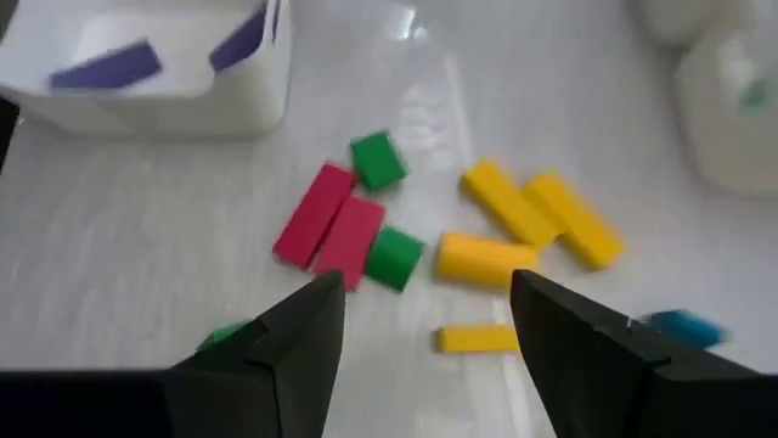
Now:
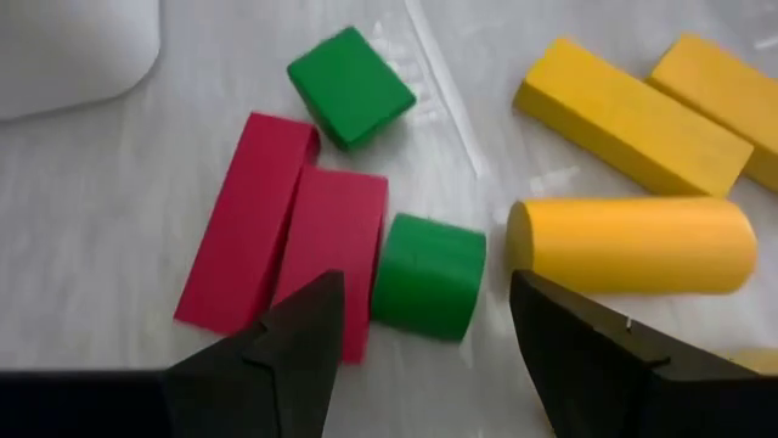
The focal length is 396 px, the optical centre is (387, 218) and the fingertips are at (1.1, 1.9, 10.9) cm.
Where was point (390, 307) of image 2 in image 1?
[373, 268]
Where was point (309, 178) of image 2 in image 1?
[348, 200]
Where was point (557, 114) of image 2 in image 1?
[477, 195]
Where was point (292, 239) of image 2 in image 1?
[334, 227]
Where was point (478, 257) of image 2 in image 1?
[418, 252]
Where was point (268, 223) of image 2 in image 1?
[323, 218]
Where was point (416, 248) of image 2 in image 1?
[391, 243]
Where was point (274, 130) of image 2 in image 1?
[335, 174]
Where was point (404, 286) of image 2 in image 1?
[382, 259]
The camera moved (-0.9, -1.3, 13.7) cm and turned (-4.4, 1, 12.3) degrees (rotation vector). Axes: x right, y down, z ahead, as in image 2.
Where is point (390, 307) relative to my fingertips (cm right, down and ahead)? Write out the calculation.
Same point in image 1: (373, 268)
Lens distortion: small
With the camera's turn undone = (373, 268) rotated by (4.4, -1, -12.3) degrees = (374, 240)
Disparity in y = 240 - 307 = -67 px
Pixels from centre = 240 - 218 = 22 px
Depth = (focal length * move down - pixels from centre * move ahead) / disparity = (396 * (-1.3) - 22 * 13.7) / (-67) = (-514.8 - 301.4) / (-67) = -816.2 / (-67) = 12.2 cm
Right of the camera = (x - centre x) * depth / focal length = (390 - 387) * 12.2 / 396 = 0.1 cm
Down from the camera = (y - centre y) * depth / focal length = (307 - 218) * 12.2 / 396 = 2.7 cm
Offset = (right, down, depth) - fingertips = (0.1, 2.7, 12.2) - (1.1, 1.9, 10.9) = (-1.0, 0.8, 1.3) cm
Between the fingers? maybe
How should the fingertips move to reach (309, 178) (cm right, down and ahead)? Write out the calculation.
Same point in image 1: (348, 200)
Lens distortion: small
With the camera's turn undone = (348, 200) rotated by (4.4, -1, -12.3) degrees = (335, 179)
Disparity in x = 335 - 309 = 26 px
Pixels from centre = 335 - 387 = -52 px
Depth = (focal length * move right - pixels from centre * move ahead) / disparity = (396 * (-0.9) - (-52) * 13.7) / 26 = (-356.4 - (-712.4)) / 26 = 356 / 26 = 13.7 cm
Right of the camera = (x - centre x) * depth / focal length = (309 - 387) * 13.7 / 396 = -2.7 cm
Down from the camera = (y - centre y) * depth / focal length = (178 - 218) * 13.7 / 396 = -1.4 cm
Offset = (right, down, depth) - fingertips = (-2.7, -1.4, 13.7) - (1.1, 1.9, 10.9) = (-3.8, -3.3, 2.8) cm
Between the fingers? no
